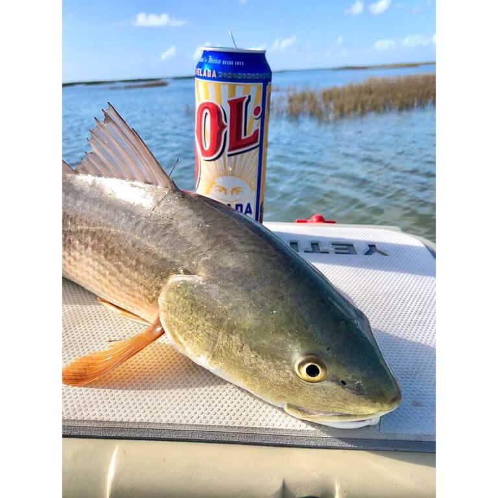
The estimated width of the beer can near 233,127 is 69 millimeters.
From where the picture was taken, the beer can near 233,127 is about 753 millimeters away.
